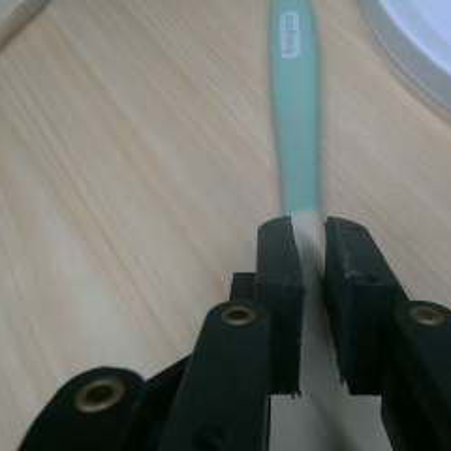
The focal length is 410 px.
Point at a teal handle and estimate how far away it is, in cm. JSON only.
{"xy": [292, 29], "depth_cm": 15.2}
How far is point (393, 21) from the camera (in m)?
0.14
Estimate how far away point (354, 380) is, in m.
0.07
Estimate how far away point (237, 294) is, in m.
0.08
